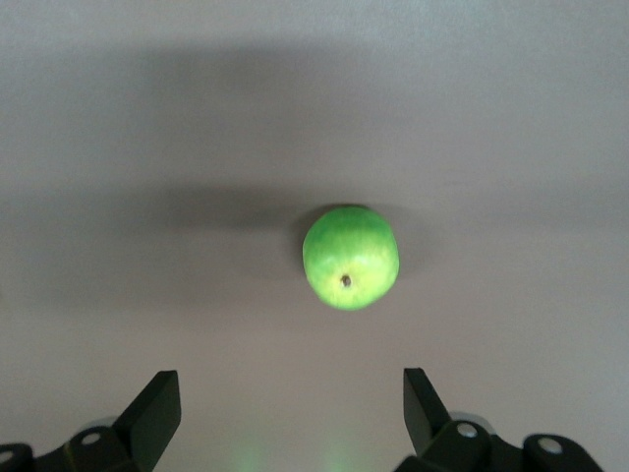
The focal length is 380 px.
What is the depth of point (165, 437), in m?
0.136
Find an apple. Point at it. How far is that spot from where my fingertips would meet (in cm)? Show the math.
Where the fingertips would meet: at (291, 376), depth ≈ 16.4 cm
Apple: at (351, 259), depth ≈ 28.9 cm
Forward = object depth − fingertip depth = 28.9 − 16.4 = 12.5 cm
Right of the fingertips ≈ 3.7 cm
Down from the fingertips ≈ -4.3 cm
Total distance = √(forward² + right² + down²) = √(12.5² + 3.7² + (-4.3)²) = 13.7 cm
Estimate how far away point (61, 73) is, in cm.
28.7
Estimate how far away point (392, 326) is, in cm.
40.0
